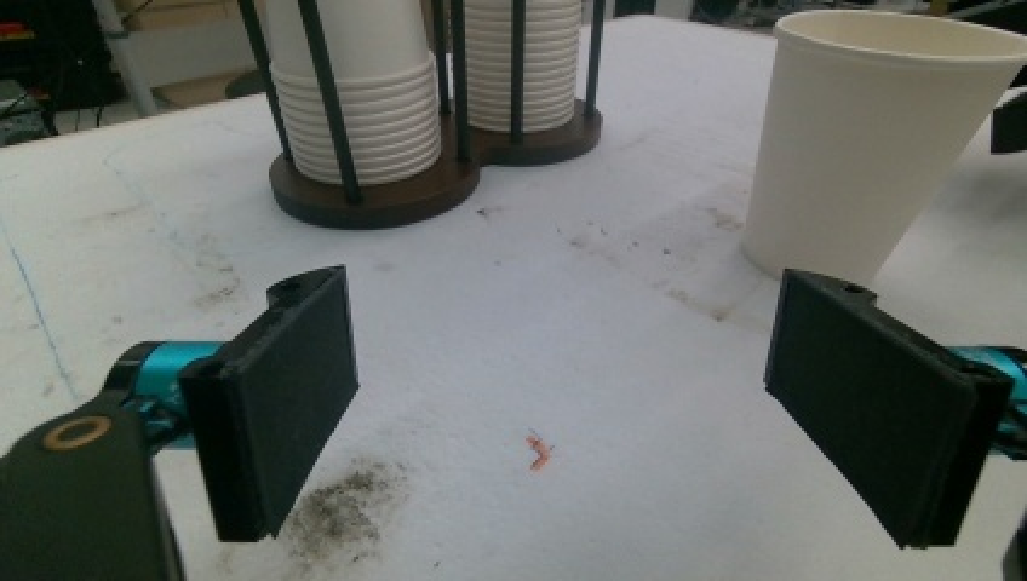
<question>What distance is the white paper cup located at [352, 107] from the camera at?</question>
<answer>228 mm.</answer>
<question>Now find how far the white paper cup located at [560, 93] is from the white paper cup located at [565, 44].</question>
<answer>26 mm.</answer>
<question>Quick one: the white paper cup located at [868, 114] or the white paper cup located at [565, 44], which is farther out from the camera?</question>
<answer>The white paper cup located at [565, 44].</answer>
